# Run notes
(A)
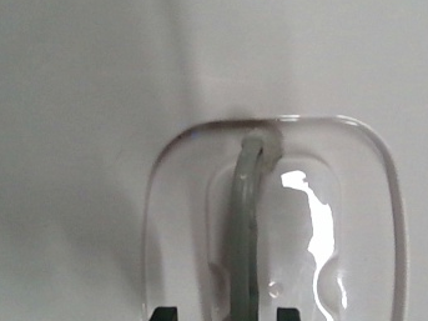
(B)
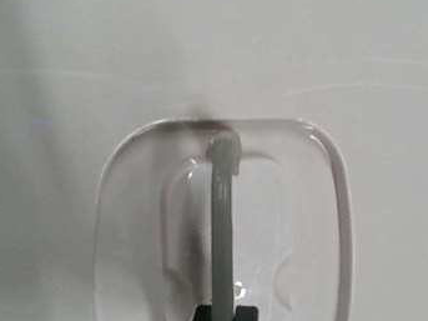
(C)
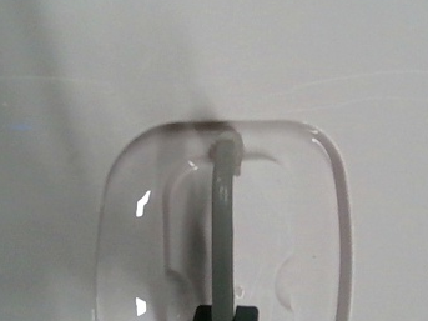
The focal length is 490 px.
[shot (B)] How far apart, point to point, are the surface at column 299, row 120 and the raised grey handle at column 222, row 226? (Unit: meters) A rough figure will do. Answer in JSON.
{"result_m": 0.06}
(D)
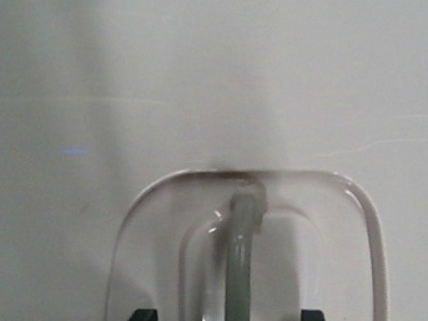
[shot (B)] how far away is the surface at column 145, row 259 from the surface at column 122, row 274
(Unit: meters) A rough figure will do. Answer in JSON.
{"result_m": 0.01}
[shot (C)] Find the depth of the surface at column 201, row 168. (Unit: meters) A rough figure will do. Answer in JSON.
{"result_m": 0.17}
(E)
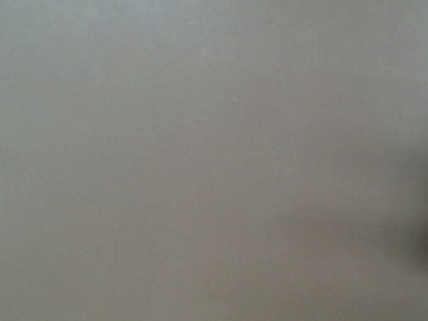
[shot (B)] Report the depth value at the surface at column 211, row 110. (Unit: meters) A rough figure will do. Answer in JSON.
{"result_m": 0.18}
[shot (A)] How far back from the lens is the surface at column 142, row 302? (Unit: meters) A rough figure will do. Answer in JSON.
{"result_m": 0.18}
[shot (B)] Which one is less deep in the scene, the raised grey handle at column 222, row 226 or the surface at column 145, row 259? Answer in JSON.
{"result": "raised grey handle at column 222, row 226"}
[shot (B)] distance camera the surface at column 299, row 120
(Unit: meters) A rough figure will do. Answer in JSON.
{"result_m": 0.19}
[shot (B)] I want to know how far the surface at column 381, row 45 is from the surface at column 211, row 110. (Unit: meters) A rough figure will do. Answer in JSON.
{"result_m": 0.08}
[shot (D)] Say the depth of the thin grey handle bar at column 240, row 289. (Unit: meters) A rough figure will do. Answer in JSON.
{"result_m": 0.15}
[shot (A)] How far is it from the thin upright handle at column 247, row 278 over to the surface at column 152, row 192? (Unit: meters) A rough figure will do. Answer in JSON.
{"result_m": 0.05}
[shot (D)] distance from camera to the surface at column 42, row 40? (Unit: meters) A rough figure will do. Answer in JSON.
{"result_m": 0.14}
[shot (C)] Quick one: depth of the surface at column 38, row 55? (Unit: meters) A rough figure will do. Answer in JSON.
{"result_m": 0.16}
